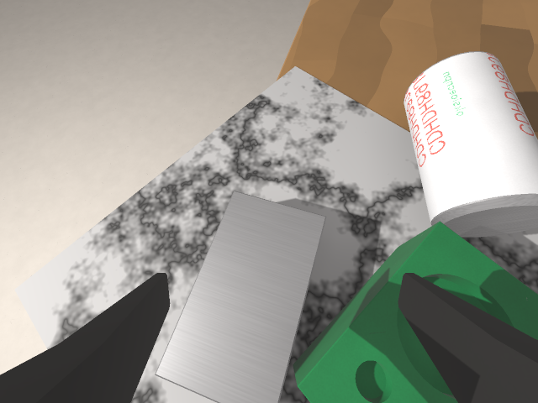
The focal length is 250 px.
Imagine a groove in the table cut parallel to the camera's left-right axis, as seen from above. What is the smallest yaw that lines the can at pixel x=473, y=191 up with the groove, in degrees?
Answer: 87
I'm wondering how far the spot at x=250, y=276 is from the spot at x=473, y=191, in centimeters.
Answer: 14
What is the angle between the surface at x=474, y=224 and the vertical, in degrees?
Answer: 0
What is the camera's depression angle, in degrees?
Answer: 65
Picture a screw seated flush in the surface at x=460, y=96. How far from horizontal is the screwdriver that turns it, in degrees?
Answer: 58
